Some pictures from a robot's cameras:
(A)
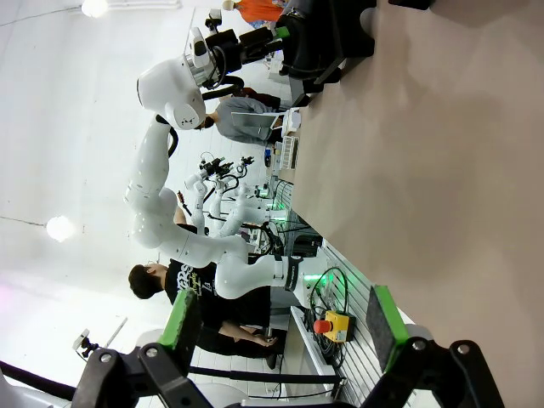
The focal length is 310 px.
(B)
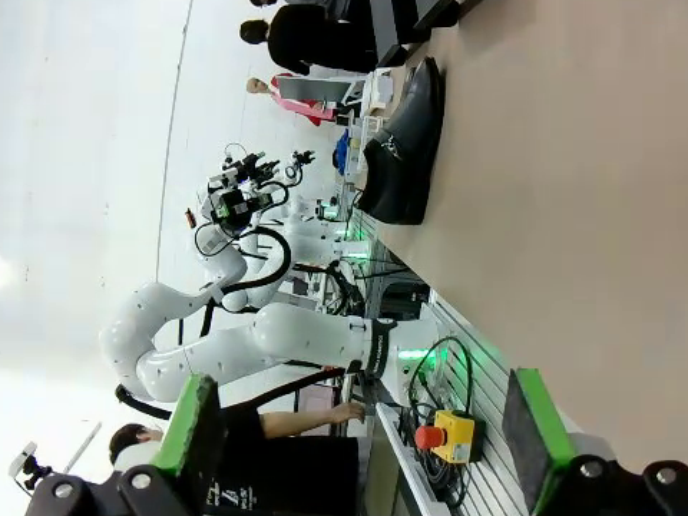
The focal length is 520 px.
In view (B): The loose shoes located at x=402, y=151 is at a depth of 77 cm.
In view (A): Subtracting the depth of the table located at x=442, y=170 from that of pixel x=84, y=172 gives 392 cm.
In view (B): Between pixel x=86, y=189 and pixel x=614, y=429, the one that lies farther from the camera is pixel x=86, y=189.
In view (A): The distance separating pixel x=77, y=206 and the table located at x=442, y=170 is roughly 517 cm.
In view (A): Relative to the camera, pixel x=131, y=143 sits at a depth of 437 cm.
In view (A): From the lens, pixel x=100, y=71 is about 401 cm away.
